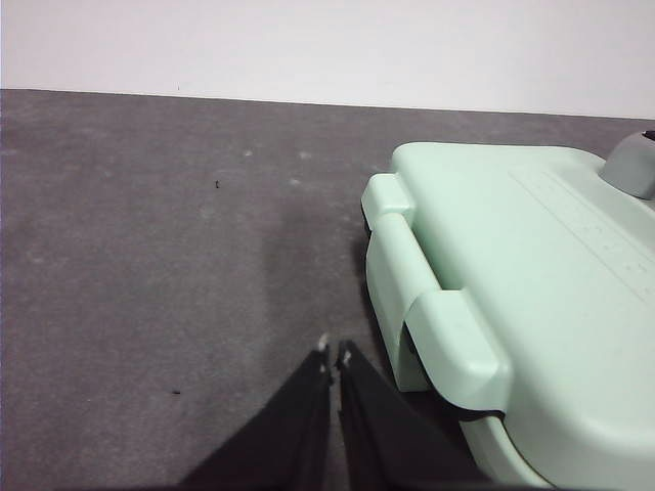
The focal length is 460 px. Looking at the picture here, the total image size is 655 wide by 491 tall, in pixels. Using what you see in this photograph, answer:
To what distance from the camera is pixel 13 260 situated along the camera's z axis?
0.325m

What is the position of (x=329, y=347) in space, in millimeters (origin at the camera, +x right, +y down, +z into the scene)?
(-4, 61, 280)

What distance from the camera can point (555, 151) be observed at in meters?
0.349

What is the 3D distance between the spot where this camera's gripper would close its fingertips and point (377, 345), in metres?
0.169

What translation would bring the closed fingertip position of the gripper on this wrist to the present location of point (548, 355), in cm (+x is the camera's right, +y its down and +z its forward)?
(7.7, 1.0, 4.8)

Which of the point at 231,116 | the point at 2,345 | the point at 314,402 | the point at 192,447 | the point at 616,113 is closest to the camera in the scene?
the point at 314,402

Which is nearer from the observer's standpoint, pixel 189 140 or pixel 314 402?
pixel 314 402

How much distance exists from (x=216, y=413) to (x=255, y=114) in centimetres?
48.0

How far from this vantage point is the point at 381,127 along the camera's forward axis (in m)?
0.634

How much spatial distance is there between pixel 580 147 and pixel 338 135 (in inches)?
12.98

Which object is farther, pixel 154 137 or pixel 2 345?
pixel 154 137

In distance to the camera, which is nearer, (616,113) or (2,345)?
(2,345)

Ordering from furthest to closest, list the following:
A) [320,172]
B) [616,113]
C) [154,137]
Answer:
[616,113] → [154,137] → [320,172]

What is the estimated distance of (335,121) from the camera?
25.13 inches

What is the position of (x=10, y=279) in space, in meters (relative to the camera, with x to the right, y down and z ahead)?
(-0.214, 0.022, 0.307)

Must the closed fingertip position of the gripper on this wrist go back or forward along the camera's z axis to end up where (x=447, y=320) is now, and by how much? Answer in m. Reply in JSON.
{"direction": "forward", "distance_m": 0.071}

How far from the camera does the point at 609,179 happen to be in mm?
307

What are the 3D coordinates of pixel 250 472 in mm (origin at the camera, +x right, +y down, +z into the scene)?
(-13, 33, 69)

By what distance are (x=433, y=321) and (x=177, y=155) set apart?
38.6 cm

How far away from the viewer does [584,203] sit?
10.94 inches

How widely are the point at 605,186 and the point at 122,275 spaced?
0.326 metres

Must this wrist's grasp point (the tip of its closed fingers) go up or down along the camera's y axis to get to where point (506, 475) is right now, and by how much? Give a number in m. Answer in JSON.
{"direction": "down", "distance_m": 0.056}

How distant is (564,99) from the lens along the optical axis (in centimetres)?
75.5

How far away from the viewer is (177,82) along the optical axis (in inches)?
25.85

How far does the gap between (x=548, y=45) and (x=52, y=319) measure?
732mm

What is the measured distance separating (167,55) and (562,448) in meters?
0.655

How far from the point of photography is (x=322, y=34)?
649mm
